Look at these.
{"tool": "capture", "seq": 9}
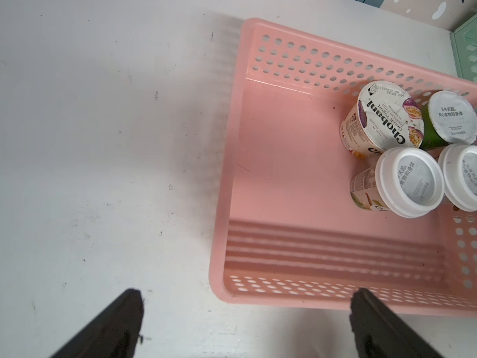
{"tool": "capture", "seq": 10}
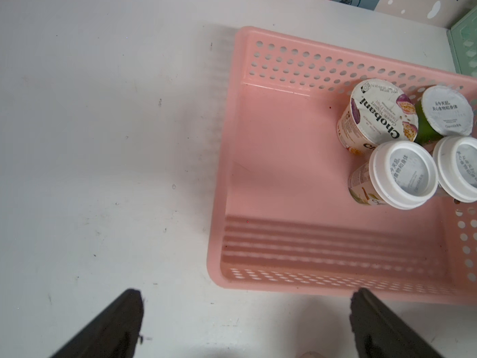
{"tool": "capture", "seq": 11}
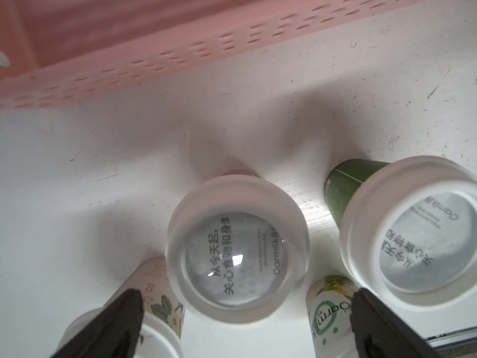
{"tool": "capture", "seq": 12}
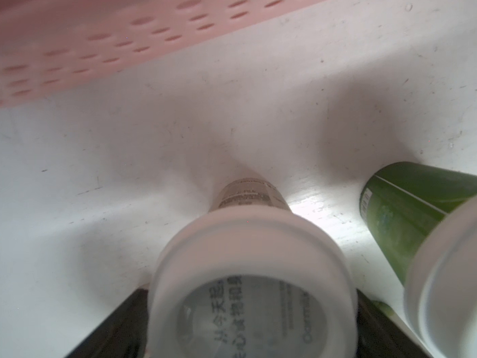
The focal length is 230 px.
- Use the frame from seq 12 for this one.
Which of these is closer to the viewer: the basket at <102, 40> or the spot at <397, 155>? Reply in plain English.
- Between the spot at <397, 155> and the basket at <102, 40>, the nearer to the camera turns out to be the basket at <102, 40>.
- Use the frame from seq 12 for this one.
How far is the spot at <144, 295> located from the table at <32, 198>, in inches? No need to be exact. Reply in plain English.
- The vector from the spot at <144, 295> to the table at <32, 198> has a length of 4 inches.
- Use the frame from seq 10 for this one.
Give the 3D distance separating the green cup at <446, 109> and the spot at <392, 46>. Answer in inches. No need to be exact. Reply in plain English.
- The distance from the green cup at <446, 109> to the spot at <392, 46> is 7 inches.
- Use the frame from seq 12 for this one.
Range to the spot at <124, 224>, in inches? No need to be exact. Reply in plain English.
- The spot at <124, 224> has a depth from the camera of 6 inches.
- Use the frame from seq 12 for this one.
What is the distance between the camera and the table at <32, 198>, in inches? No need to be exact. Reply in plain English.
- The distance between the lens and the table at <32, 198> is 6 inches.
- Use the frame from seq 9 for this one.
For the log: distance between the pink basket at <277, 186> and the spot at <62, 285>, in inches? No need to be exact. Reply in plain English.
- Measured in 3D, the distance from the pink basket at <277, 186> to the spot at <62, 285> is 9 inches.
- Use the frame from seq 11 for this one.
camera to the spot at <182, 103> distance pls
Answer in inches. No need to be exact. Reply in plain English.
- From the lens, the spot at <182, 103> is about 6 inches away.
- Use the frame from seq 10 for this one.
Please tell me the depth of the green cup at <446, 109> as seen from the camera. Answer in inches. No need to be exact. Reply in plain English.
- The z-distance from the camera to the green cup at <446, 109> is 11 inches.
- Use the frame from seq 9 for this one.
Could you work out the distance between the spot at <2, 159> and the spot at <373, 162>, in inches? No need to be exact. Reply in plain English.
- The distance of the spot at <2, 159> from the spot at <373, 162> is about 17 inches.
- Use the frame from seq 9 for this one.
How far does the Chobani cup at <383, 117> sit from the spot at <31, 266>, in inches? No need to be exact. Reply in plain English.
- The distance separating the spot at <31, 266> and the Chobani cup at <383, 117> is roughly 16 inches.
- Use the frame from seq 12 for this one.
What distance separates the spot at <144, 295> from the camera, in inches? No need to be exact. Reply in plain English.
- The spot at <144, 295> sits 4 inches from the camera.
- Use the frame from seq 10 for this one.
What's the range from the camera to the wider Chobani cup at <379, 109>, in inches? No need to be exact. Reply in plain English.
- The distance from the camera to the wider Chobani cup at <379, 109> comes out to 11 inches.
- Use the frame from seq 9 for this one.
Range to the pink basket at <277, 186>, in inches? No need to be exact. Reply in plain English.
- The pink basket at <277, 186> appears at a camera distance of 11 inches.
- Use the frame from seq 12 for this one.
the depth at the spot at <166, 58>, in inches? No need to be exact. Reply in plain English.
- The scene depth at the spot at <166, 58> is 5 inches.
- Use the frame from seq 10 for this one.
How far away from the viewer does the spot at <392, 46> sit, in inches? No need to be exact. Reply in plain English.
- The depth of the spot at <392, 46> is 15 inches.
